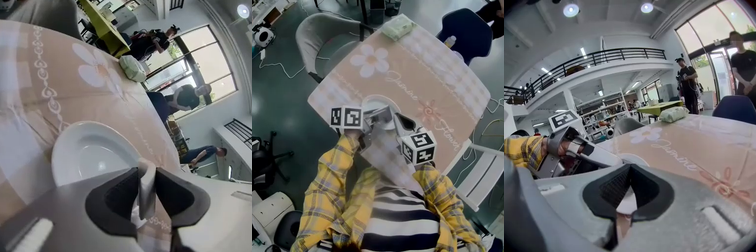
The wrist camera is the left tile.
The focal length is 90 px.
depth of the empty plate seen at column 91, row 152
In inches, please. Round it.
4
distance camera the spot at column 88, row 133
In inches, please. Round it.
4
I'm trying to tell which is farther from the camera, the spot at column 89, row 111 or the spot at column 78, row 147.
spot at column 89, row 111
